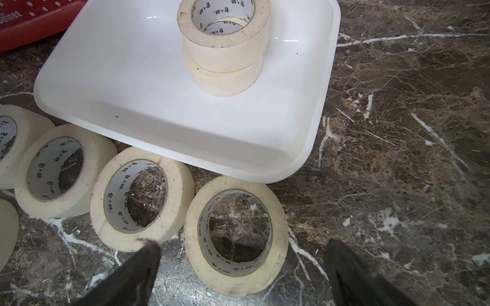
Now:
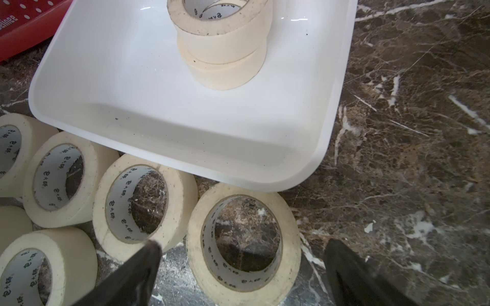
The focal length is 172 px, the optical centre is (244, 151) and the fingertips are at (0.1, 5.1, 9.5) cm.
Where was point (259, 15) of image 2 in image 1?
[258, 34]
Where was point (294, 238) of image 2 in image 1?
[282, 227]
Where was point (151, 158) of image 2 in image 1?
[157, 151]
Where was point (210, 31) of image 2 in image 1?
[215, 44]
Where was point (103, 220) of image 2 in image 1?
[101, 211]
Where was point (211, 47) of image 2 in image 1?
[215, 57]
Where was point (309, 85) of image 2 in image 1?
[298, 97]
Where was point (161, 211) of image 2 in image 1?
[157, 205]
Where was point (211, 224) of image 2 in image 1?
[207, 217]
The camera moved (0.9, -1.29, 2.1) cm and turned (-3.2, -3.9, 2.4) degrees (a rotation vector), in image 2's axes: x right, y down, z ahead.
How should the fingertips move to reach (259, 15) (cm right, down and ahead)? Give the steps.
Match in image 1: (258, 34)
Lens distortion: small
Without the rotation = (258, 34) rotated by (3.2, 3.9, -2.4) degrees = (265, 18)
Disparity in x = 265 - 259 = 6 px, too small to triangulate
Depth by eye ≈ 17.0 cm
Right of the camera ≈ 1.5 cm
Down from the camera ≈ -12.6 cm
From the fingertips = (right, down, depth) - fingertips = (1.5, -12.6, 17.0) - (0.1, 5.1, 9.5) = (1.4, -17.7, 7.5) cm
Between the fingers? no
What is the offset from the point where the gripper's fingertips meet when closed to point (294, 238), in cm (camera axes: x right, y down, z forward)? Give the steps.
Match in image 1: (282, 227)
Lens distortion: small
Without the rotation = (282, 227) rotated by (3.2, 3.9, -2.4) degrees = (296, 215)
Disparity in y = 215 - 238 = -23 px
Pixels from centre = 215 - 151 = 64 px
Depth = (focal length × move down - pixels from centre × move ahead) / disparity = (172 × (-1.29) - 64 × 2.1) / (-23) = (-221.88 - 134.4) / (-23) = -356.28 / (-23) = 15.5 cm
Right of the camera ≈ 4.5 cm
Down from the camera ≈ 7.3 cm
From the fingertips = (right, down, depth) - fingertips = (4.5, 7.3, 15.5) - (0.1, 5.1, 9.5) = (4.4, 2.2, 6.0) cm
Between the fingers? no
